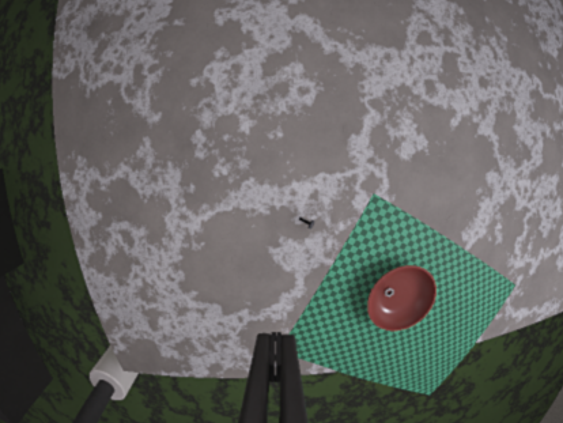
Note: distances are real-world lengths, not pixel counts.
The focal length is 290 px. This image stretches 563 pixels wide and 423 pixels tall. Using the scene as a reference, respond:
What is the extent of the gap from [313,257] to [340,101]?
212 millimetres

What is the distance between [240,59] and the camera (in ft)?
1.087

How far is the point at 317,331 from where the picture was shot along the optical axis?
41.6 centimetres

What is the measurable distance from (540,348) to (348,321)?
189.5 centimetres

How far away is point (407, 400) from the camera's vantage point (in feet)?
4.002

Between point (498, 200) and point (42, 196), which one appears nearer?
point (498, 200)

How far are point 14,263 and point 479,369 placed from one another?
2585 millimetres

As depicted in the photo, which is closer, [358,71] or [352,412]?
[358,71]

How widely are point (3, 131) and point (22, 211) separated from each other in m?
0.430

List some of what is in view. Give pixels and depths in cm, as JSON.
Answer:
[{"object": "bowl", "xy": [403, 299], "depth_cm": 39.8}]

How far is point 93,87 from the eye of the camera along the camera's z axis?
337mm

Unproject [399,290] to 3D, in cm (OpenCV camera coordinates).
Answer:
(17.7, 11.7, 39.4)

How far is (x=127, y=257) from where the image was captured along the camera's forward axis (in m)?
0.395

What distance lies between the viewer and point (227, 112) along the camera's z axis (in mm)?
347

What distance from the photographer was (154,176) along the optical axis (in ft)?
1.203

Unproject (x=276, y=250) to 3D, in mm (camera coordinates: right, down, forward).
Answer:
(-7, 54, 388)

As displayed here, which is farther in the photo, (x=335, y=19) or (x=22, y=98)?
(x=22, y=98)

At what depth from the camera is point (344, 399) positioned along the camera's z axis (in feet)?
3.961
